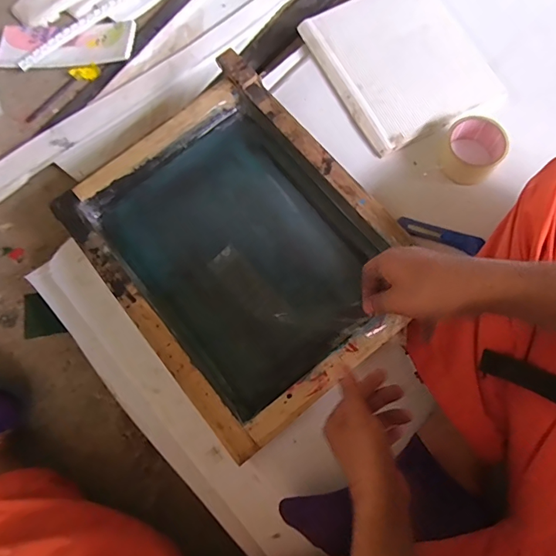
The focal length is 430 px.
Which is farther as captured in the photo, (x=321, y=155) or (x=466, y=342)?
(x=321, y=155)

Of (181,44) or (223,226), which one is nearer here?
(223,226)

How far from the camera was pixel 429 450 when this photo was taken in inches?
20.42

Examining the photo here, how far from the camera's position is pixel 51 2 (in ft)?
2.746

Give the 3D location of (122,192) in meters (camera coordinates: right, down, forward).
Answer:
(-0.239, -0.132, 0.658)

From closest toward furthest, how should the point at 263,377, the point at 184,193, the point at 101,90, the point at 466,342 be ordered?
the point at 466,342 < the point at 263,377 < the point at 184,193 < the point at 101,90

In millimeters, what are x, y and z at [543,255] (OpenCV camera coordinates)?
(282, -24, 455)

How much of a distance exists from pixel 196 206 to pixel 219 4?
45.5 cm

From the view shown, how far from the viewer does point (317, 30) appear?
70.9 cm

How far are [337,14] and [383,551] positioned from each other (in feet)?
2.486

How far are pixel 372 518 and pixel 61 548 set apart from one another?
0.375 m

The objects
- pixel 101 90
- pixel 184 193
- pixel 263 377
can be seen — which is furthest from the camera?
pixel 101 90

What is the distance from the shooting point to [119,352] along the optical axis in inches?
24.22

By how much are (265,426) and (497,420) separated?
27.3 cm

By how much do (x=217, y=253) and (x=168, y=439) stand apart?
27.1cm

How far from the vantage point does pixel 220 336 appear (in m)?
0.603

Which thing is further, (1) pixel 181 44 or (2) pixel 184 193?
(1) pixel 181 44

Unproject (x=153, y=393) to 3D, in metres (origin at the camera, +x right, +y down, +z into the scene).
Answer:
(-0.176, 0.163, 0.603)

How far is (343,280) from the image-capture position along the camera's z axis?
0.620 meters

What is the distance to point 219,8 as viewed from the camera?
0.826m

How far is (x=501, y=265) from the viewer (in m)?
0.350

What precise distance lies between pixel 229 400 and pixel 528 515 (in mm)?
360

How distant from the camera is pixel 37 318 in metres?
0.696
